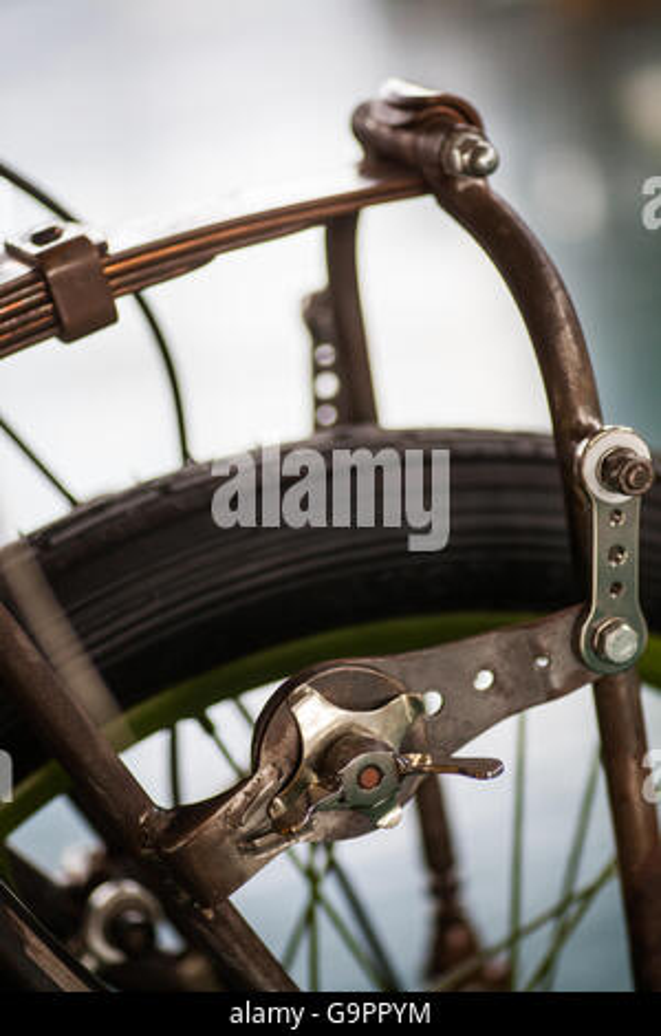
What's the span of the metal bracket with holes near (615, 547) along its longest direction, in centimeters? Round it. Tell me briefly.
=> 9cm, roughly.
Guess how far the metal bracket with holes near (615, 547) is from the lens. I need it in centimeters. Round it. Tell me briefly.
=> Somewhere near 86cm.
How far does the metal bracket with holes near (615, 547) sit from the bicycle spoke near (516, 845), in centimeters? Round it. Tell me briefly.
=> About 37cm apart.
